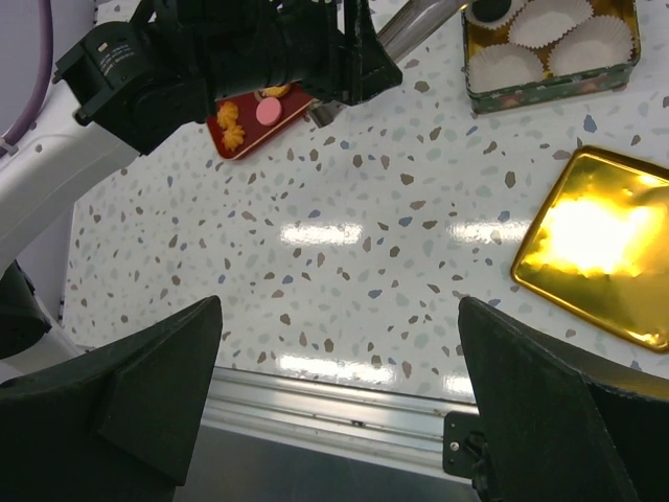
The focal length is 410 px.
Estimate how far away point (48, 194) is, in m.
0.30
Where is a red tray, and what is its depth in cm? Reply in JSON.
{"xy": [296, 101], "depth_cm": 62.4}
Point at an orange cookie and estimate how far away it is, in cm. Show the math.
Pixel: (228, 112)
Edges: (221, 127), (233, 103)
Size in pixels = √((233 - 221)² + (127 - 103)²) = 27 px
Physical size ≈ 4.4 cm
Depth = focal length · physical size / size in pixels = 410 · 4.4 / 27 = 66.8 cm
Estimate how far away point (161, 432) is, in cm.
10.0
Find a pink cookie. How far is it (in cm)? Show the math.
Pixel: (268, 112)
Edges: (269, 97), (269, 126)
Size in pixels = 126 - 97 = 29 px
Physical size ≈ 4.6 cm
Depth = focal length · physical size / size in pixels = 410 · 4.6 / 29 = 65.0 cm
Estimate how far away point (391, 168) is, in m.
0.56
